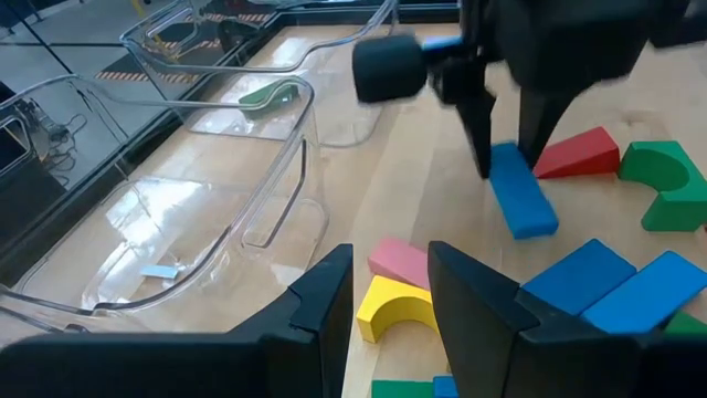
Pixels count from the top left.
Q1. The gripper needs to line up with the red wedge; what side-to-side move does that take? In centimetres, please. Use signs: + is right.
A1. 15.9

Q2. Report the horizontal and vertical correction that brings the gripper in line with the yellow arch. In centimetres, please. Use signs: + is right and down.
A2. 1.1, 7.3

Q3. My fingers vs the pink block: how far apart, left to right? In centimetres, please. Use signs: + is right.
A3. 1.8

Q4. How far forward is the yellow arch, measured from the fingertips along where the gripper points? In centimetres, please.
A4. 7.6

